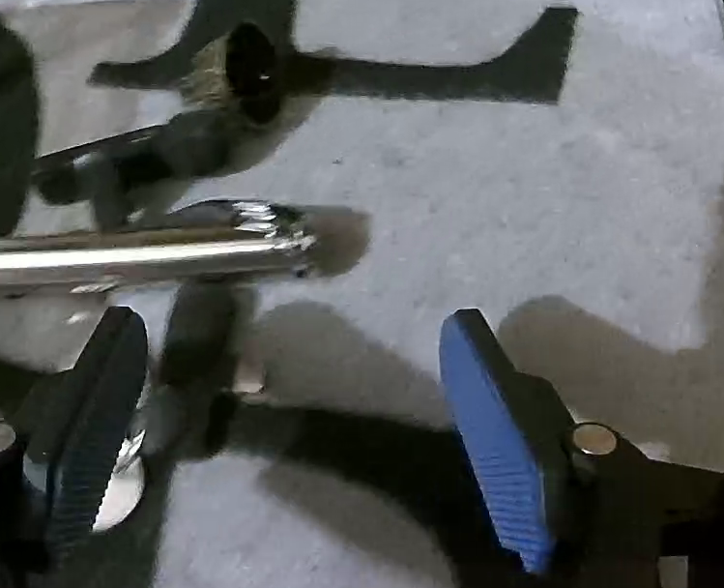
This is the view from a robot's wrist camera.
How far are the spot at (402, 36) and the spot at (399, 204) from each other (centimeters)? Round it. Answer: 7 cm
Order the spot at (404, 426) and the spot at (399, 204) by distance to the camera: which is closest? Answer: the spot at (404, 426)
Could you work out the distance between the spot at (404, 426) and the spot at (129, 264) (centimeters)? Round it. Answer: 8 cm
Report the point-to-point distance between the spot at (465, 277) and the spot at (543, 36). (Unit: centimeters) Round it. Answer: 10 cm
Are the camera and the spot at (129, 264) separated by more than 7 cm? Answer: yes
